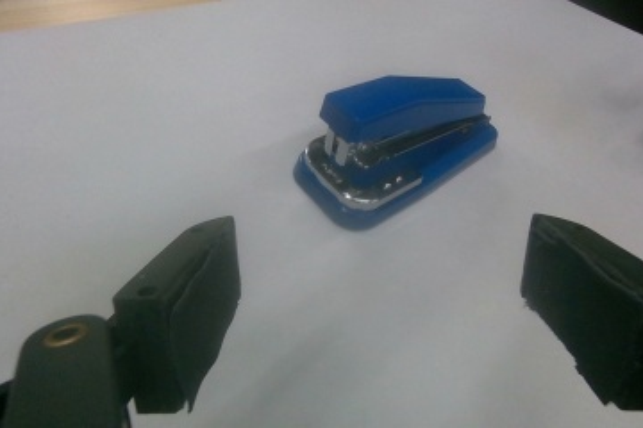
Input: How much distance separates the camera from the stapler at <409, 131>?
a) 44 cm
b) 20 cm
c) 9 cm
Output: b
